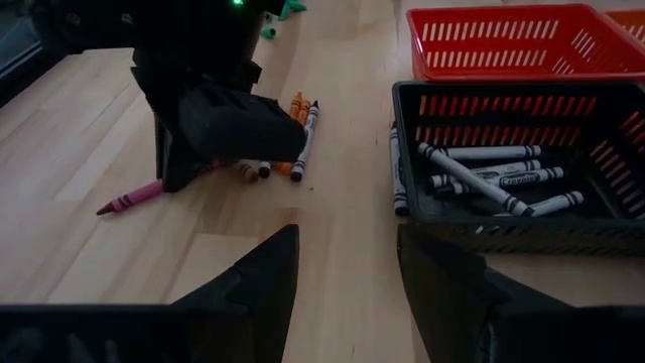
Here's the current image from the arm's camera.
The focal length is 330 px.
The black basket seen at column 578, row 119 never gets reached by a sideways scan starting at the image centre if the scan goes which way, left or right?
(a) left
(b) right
(a) left

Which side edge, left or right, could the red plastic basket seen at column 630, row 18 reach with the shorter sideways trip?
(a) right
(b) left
(a) right

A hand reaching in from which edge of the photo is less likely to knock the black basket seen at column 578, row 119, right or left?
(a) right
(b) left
(b) left

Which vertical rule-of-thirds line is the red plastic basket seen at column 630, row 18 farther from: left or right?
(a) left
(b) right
(a) left

